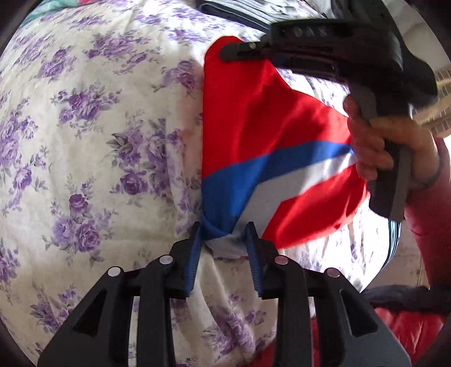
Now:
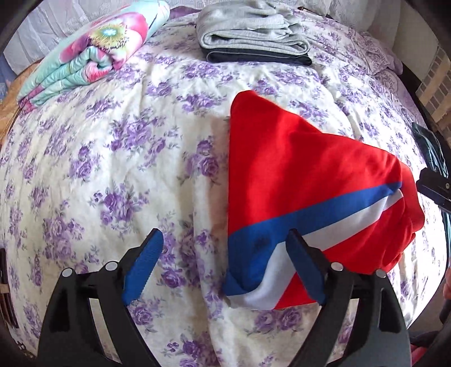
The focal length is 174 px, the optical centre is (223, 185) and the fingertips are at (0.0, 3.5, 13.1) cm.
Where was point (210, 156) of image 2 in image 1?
[189, 73]
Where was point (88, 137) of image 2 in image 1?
[68, 42]
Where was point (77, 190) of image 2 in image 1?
[42, 88]
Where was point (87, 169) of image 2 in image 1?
[58, 69]
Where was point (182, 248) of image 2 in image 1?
[149, 147]
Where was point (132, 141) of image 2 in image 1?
[112, 51]
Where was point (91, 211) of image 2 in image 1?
[51, 109]
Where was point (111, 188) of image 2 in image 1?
[78, 89]
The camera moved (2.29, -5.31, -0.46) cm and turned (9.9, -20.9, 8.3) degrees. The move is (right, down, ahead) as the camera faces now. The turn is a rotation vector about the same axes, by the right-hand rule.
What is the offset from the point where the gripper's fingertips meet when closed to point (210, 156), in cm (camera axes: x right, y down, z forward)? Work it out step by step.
Same point in image 1: (189, 73)
Lens distortion: too large to triangulate
Estimated depth ≈ 17.8 cm
Right of the camera = (x - centre x) * depth / focal length = (210 - 223) * 17.8 / 174 = -1.3 cm
Down from the camera = (y - centre y) * depth / focal length = (156 - 185) * 17.8 / 174 = -3.0 cm
From the fingertips = (right, down, depth) - fingertips = (-1.3, -3.0, 17.8) - (0.0, 3.5, 13.1) = (-1.3, -6.5, 4.7) cm
Between the fingers? no
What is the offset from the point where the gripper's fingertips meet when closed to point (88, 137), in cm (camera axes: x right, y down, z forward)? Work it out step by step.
Same point in image 1: (68, 42)
Lens distortion: too large to triangulate
Estimated depth ≈ 16.8 cm
Right of the camera ≈ -17.6 cm
Down from the camera ≈ -6.2 cm
From the fingertips = (right, down, depth) - fingertips = (-17.6, -6.2, 16.8) - (0.0, 3.5, 13.1) = (-17.6, -9.7, 3.7) cm
Between the fingers? no
